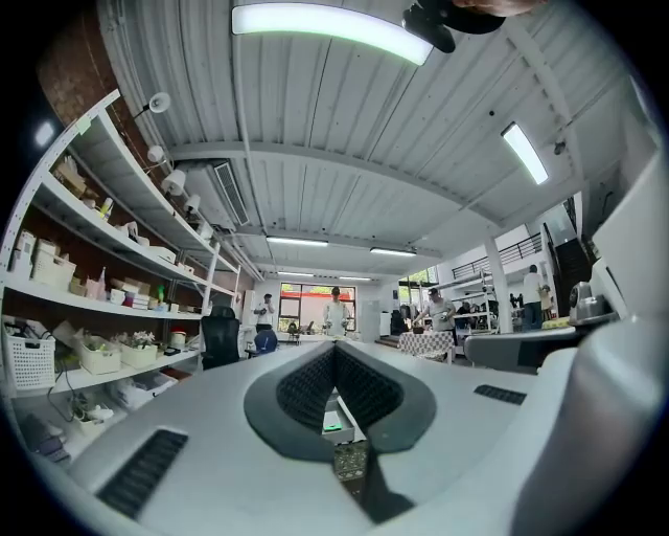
What distance is the spot at [208, 140] from the camera at in feet?
Answer: 4.2
Between the spot at [364, 206] and the spot at [208, 140], how far is it in feet?
Answer: 8.1
Could you estimate how far the spot at [230, 268] is from the camera in feet?
Answer: 7.9
Work out how far the spot at [336, 211] is from the camera's viewpoint. Report lengths in feet.
Answer: 9.1
Tell me whether the spot at [358, 153] is closer to the camera than the spot at [275, 262].
Answer: yes
Straight-line distance, the spot at [336, 211] to the spot at [275, 262] in feet?
Answer: 10.1
Camera distance of the spot at [364, 206] in feet?
Answer: 8.6
At what distance from the camera does the spot at [453, 176] appear in feet?
Answer: 5.8
